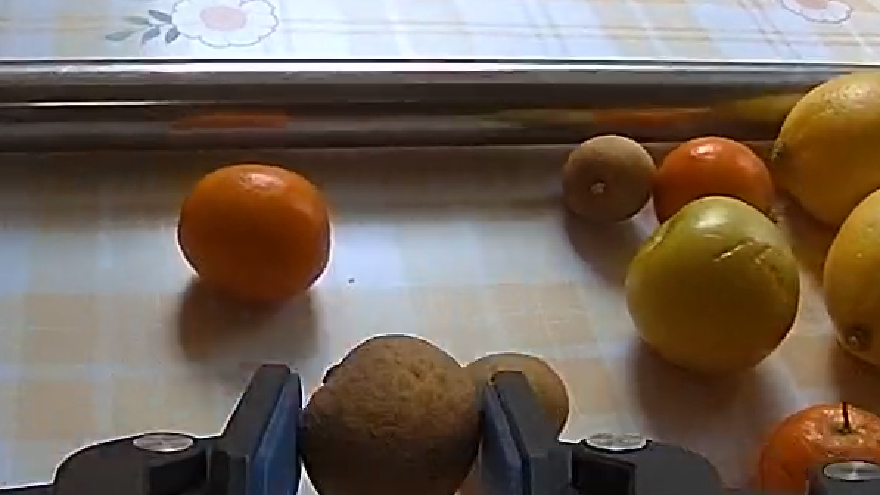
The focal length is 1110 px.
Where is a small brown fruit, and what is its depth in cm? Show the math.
Pixel: (605, 183)
Endpoints: (562, 177), (653, 177)
Size in pixels = 653 - 562 = 91 px
Real size ≈ 2.8 cm
Distance = focal length · real size / size in pixels = 1110 · 2.8 / 91 = 34.2 cm
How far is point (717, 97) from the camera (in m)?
0.362
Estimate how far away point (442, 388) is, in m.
0.141
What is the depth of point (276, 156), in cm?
34.3
